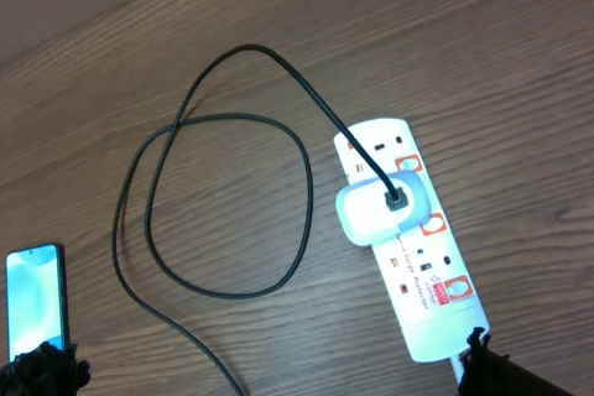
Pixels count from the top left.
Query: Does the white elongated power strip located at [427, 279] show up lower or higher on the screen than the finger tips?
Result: Higher.
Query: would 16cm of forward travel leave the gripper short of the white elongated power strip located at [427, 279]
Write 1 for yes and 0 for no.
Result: 1
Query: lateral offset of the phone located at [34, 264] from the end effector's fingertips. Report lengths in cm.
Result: Left: 26.8cm.
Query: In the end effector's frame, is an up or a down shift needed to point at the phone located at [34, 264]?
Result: Down.
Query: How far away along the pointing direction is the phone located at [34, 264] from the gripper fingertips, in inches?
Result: ~12.4in.
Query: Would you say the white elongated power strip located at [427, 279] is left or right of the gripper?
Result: Right.
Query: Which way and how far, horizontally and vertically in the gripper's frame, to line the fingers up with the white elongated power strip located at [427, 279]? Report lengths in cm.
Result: Right: 12.4cm, down: 10.5cm.
